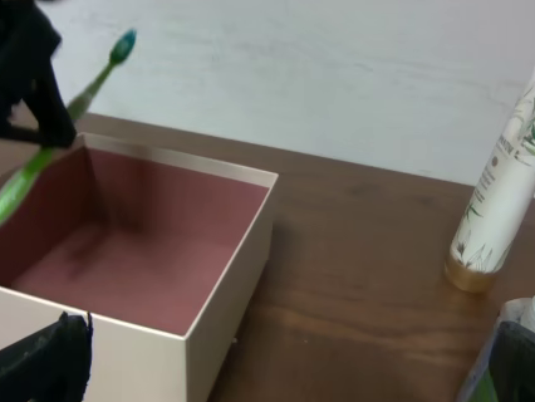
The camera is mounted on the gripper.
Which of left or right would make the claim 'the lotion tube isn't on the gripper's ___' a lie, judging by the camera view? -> right
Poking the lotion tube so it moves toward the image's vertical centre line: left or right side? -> right
